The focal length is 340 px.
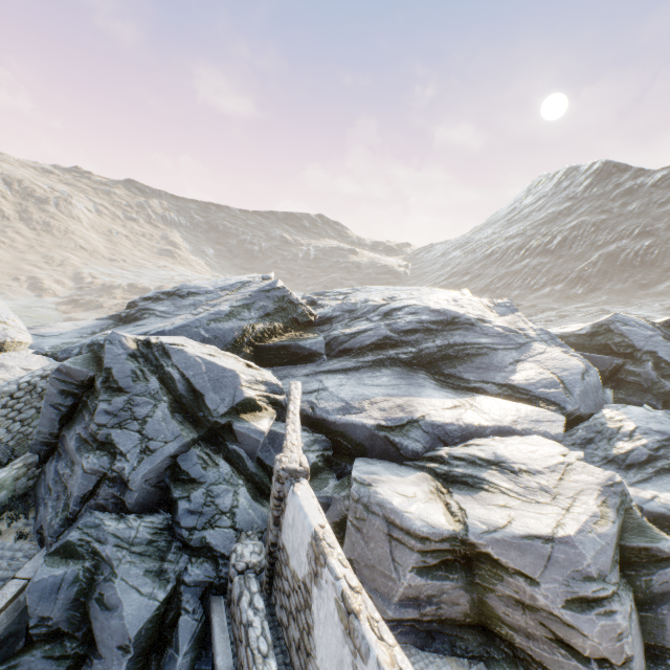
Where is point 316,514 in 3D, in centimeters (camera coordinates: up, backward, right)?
(-336, -626, -34)

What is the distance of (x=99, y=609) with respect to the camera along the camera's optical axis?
271 inches

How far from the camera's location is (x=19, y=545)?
320 inches

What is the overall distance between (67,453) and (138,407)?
8.73 ft

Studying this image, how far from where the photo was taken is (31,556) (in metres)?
7.92

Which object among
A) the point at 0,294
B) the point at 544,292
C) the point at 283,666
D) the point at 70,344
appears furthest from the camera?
the point at 544,292

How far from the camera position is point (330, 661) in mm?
5043

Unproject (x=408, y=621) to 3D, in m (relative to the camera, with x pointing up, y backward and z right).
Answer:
(-6.10, -7.13, 1.57)

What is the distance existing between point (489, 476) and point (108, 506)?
31.3 ft

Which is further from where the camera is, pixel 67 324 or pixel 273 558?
pixel 67 324

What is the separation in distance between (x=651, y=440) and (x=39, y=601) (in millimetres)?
18927

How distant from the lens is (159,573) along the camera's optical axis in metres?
7.45

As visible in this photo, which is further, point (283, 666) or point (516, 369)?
point (516, 369)

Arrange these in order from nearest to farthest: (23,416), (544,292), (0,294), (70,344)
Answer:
(23,416) < (70,344) < (0,294) < (544,292)

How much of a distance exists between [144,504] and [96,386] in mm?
3658

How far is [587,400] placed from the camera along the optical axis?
1436 centimetres

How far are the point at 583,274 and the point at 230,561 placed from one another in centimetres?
8945

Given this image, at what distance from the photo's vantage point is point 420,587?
7070 millimetres

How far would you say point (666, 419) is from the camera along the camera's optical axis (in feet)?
45.6

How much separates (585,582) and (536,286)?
85.2 metres

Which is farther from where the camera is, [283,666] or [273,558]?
[273,558]

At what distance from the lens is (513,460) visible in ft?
29.8

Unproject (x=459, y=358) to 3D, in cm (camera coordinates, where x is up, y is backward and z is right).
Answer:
(-114, -1627, 602)
